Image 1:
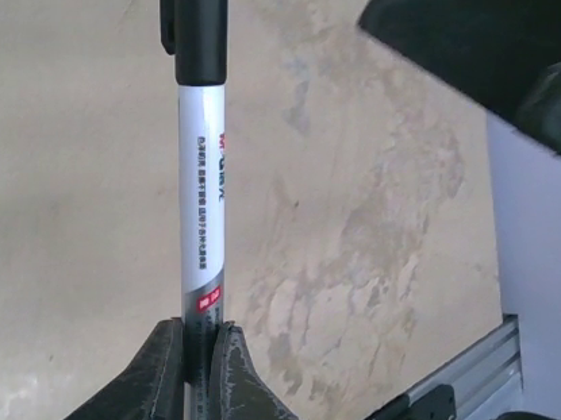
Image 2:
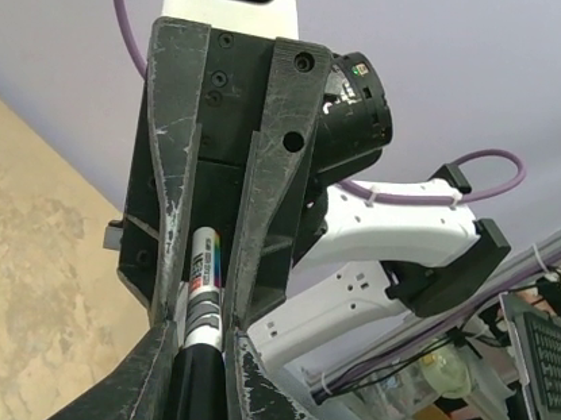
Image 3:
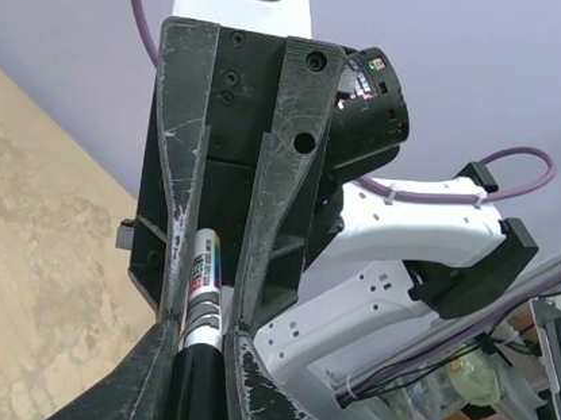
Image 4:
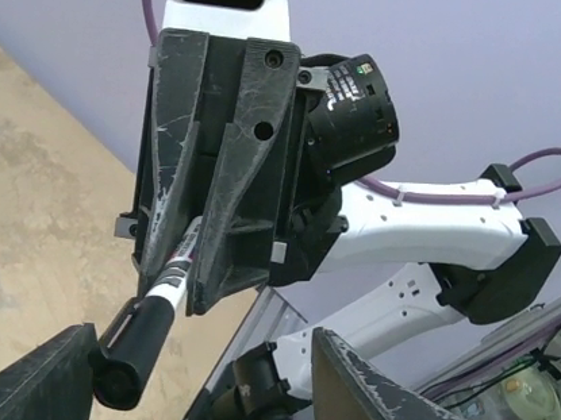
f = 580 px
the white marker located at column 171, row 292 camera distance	16.4 cm.
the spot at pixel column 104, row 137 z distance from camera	94.2 cm.
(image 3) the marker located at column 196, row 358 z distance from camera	12.7 cm.
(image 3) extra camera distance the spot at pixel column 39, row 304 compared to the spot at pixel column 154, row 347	52.8 cm.
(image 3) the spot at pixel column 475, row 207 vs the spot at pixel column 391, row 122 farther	The spot at pixel column 475, row 207.
